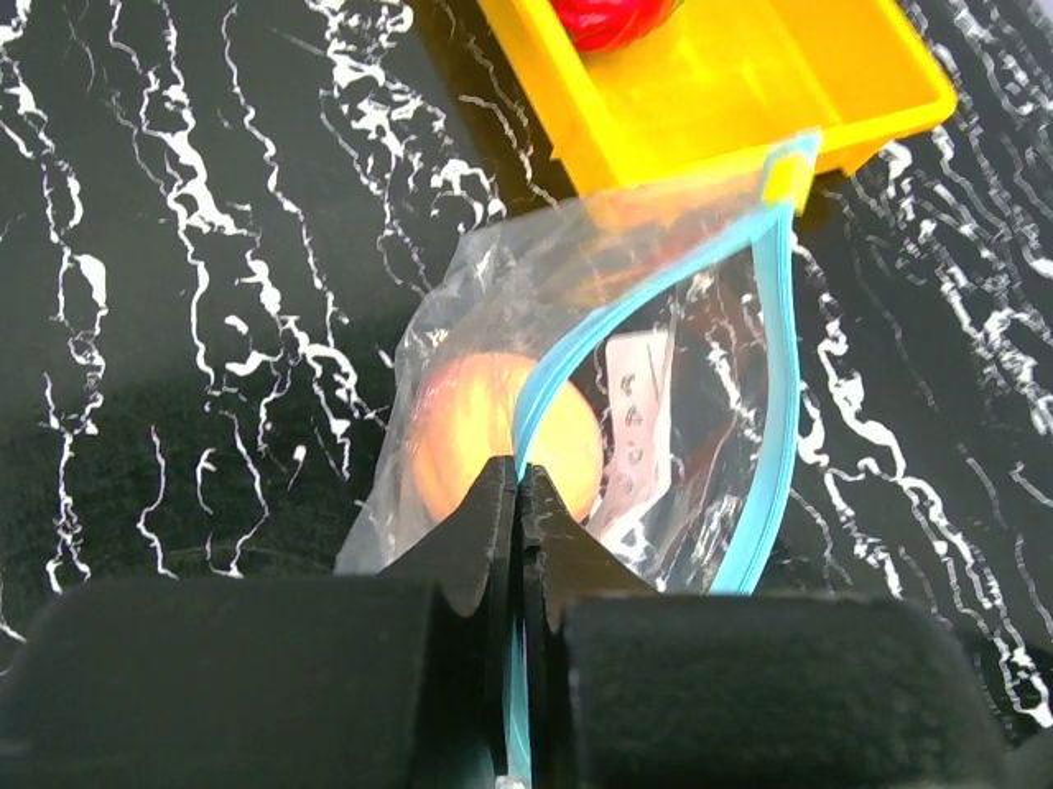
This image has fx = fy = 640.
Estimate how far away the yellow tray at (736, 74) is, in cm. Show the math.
Physical size ≈ 25.9 cm
Opposite edges: (528, 96), (955, 96)
Size in pixels = 955 − 528 = 427 px
Distance = focal length × physical size ÷ size in pixels = 640 × 25.9 ÷ 427 = 38.8 cm
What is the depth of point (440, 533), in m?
0.099
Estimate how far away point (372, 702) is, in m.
0.031
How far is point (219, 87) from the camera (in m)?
0.330
